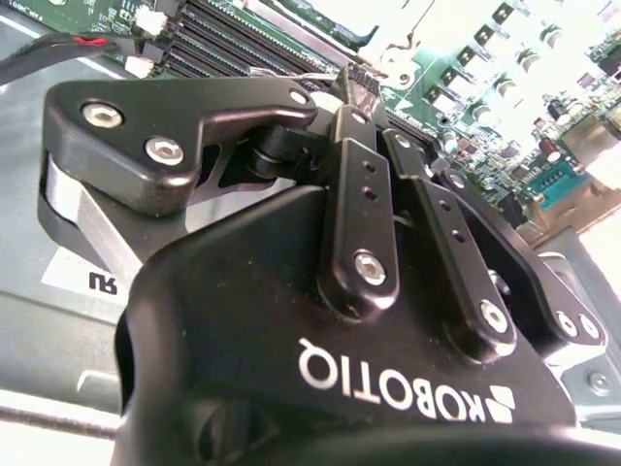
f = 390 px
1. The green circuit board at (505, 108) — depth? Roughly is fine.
0.19 m
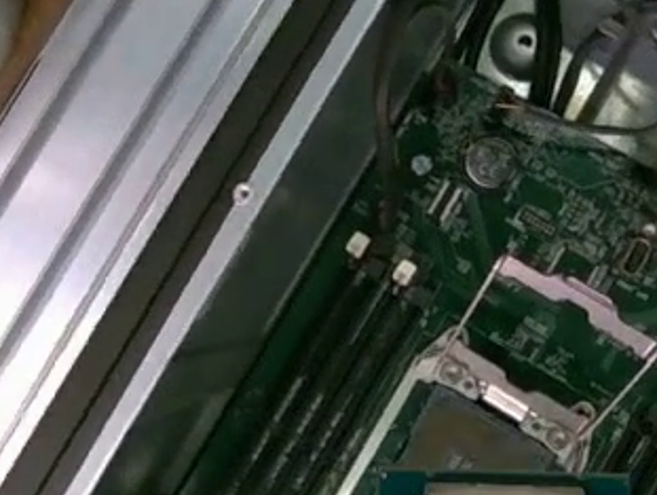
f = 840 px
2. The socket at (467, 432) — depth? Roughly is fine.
0.32 m
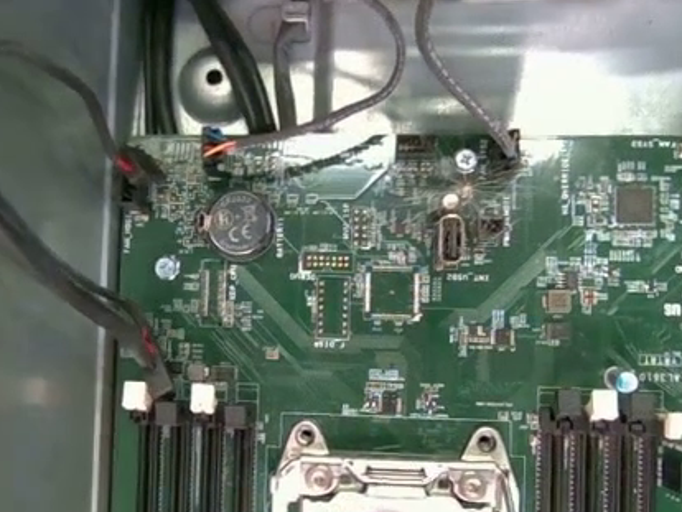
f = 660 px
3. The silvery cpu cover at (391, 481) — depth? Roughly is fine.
0.19 m
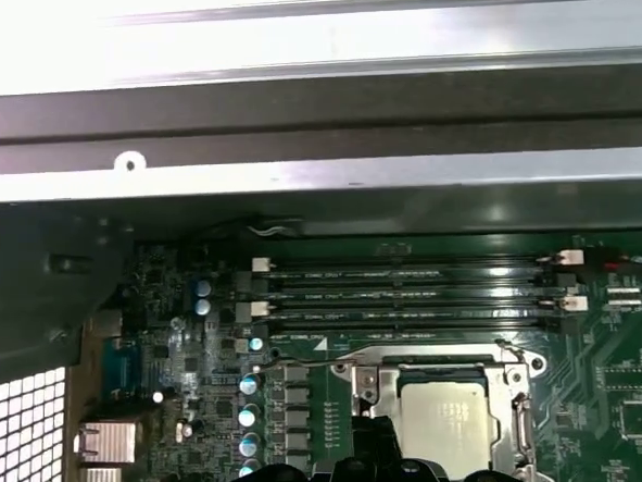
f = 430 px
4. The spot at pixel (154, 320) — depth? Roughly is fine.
0.22 m
